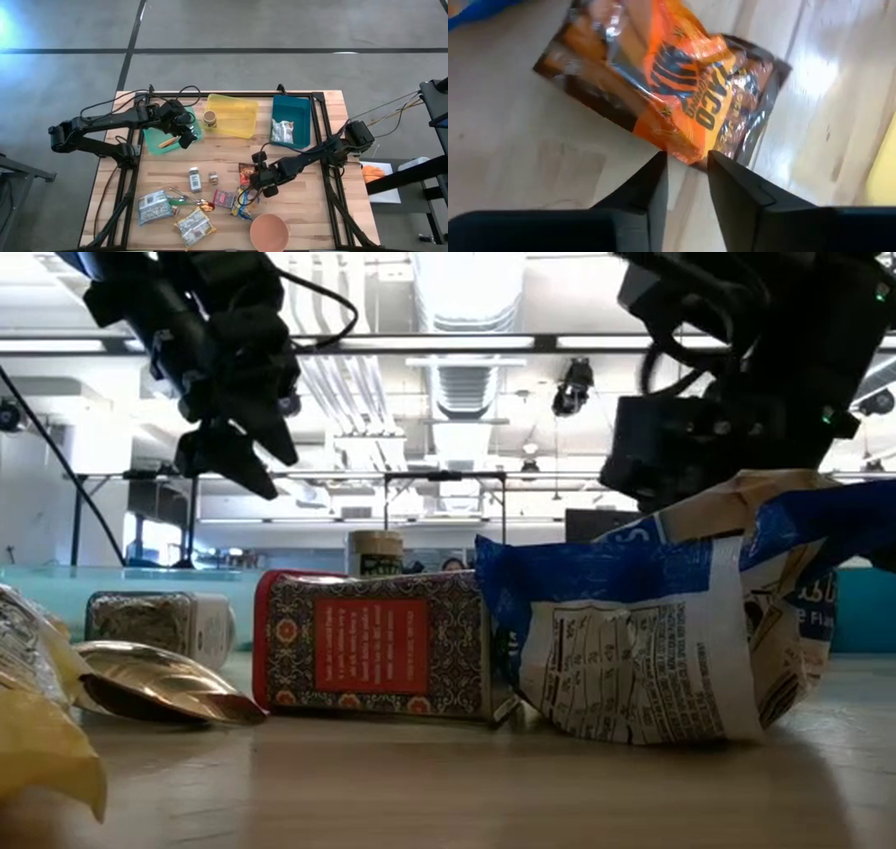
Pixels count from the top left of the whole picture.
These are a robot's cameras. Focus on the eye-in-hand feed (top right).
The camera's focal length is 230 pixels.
> What is the two-direction offset between the gripper axis and the orange snack packet at [673, 94]?
(a) left: 1cm, down: 3cm
(b) left: 1cm, up: 3cm
b
